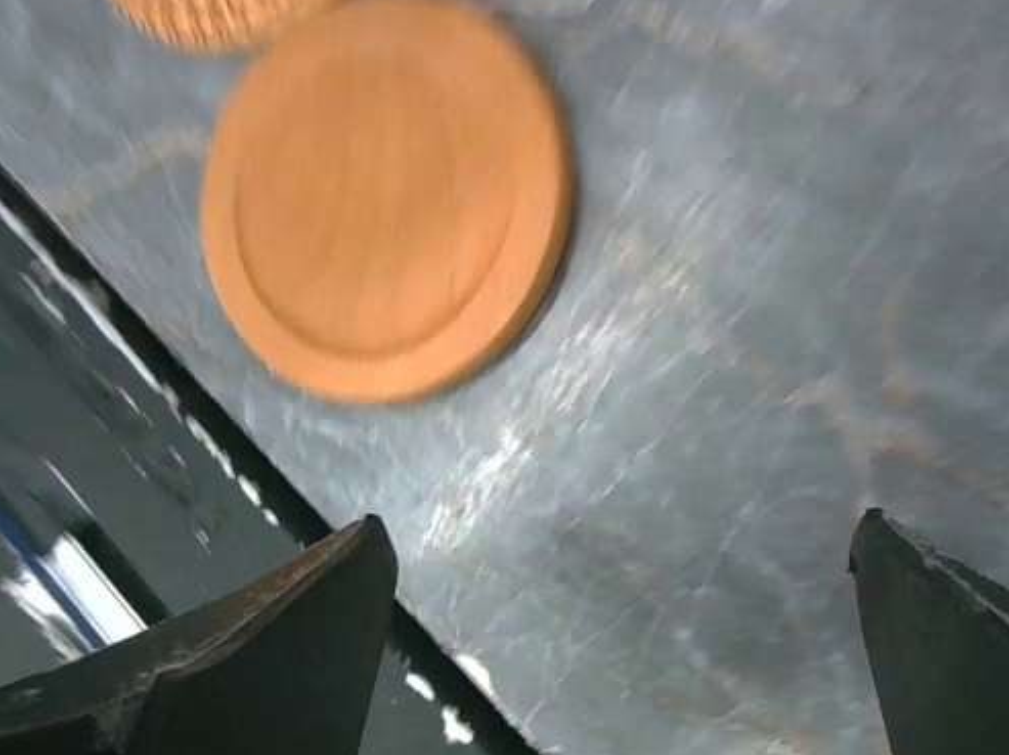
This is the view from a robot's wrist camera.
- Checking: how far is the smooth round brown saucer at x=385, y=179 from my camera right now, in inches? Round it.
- That's 8 in.
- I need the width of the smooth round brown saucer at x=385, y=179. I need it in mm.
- It measures about 88 mm.
